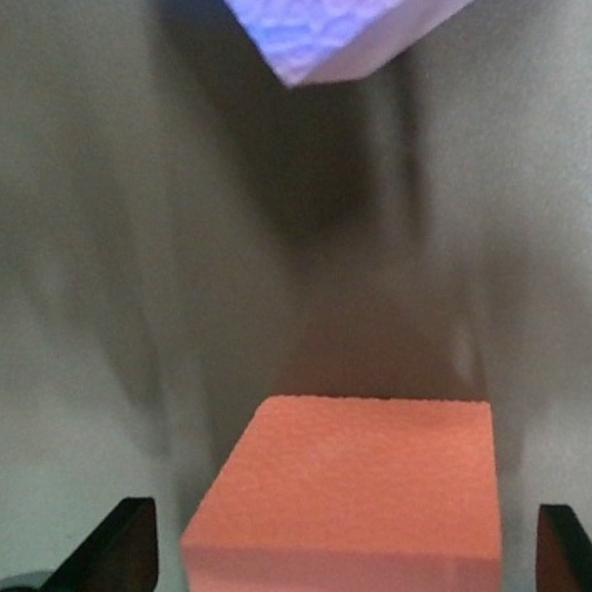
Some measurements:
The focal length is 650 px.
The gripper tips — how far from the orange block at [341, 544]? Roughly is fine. 6 cm
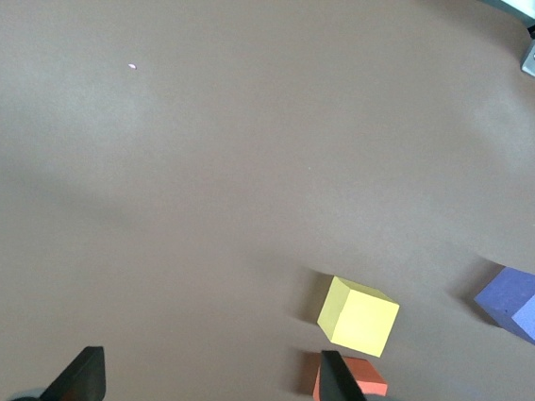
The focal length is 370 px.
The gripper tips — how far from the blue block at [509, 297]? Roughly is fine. 42 cm
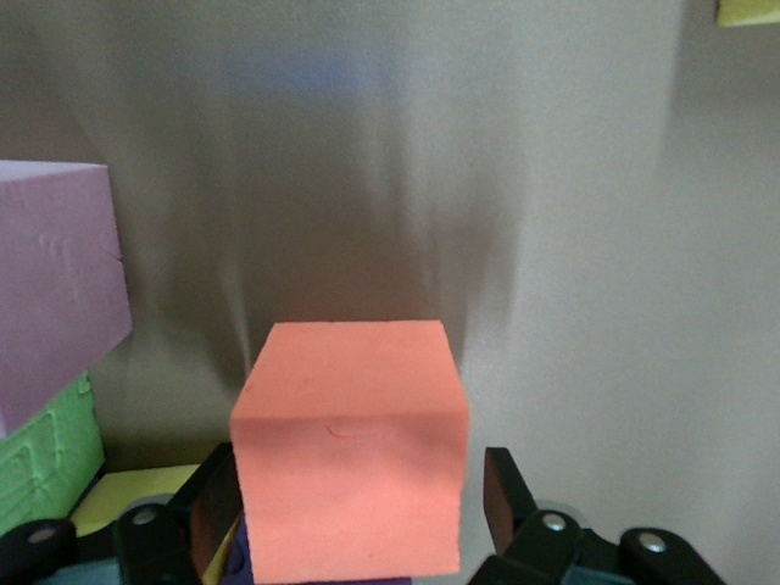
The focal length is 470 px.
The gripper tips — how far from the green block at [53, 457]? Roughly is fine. 10 cm
